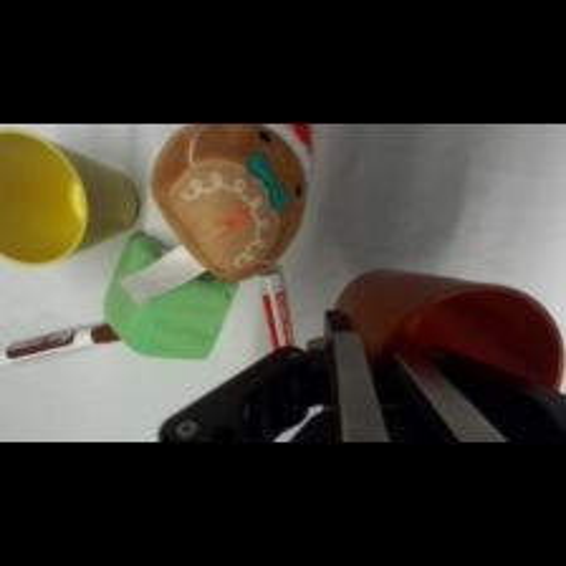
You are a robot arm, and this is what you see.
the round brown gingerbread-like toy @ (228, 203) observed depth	16.8 cm
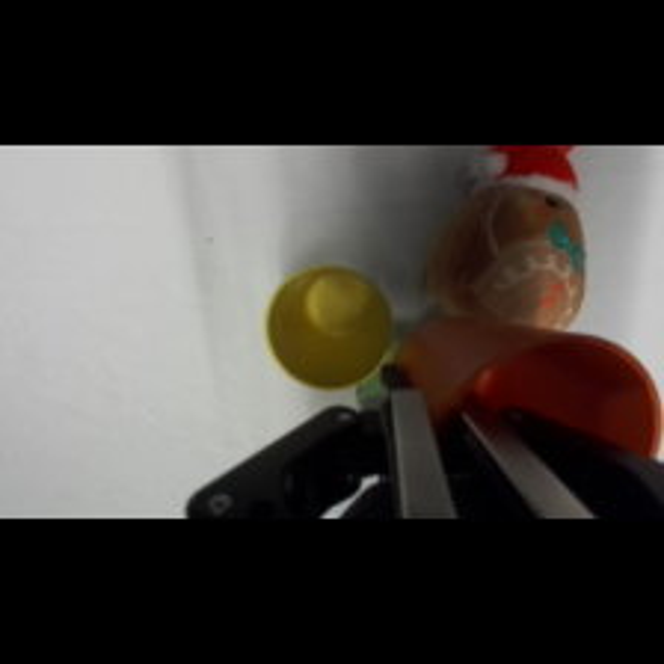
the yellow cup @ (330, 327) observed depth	29.1 cm
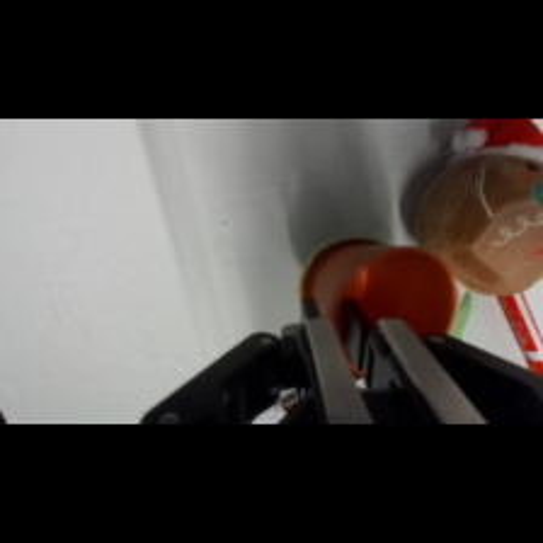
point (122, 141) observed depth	27.5 cm
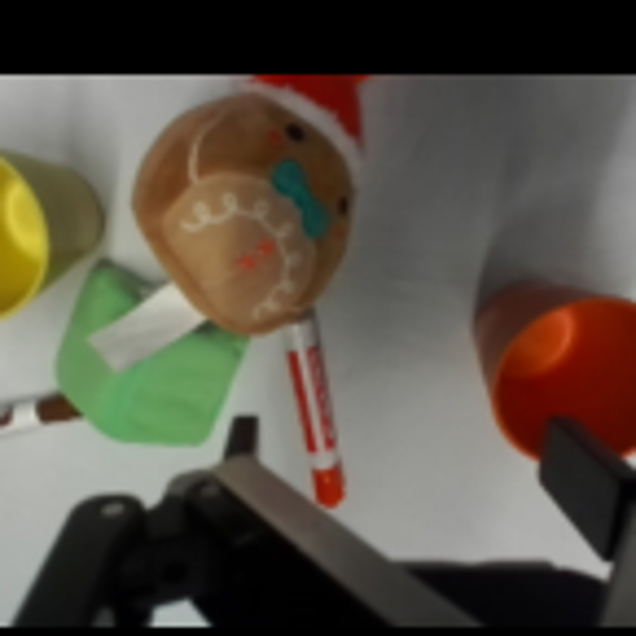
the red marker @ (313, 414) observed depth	30.0 cm
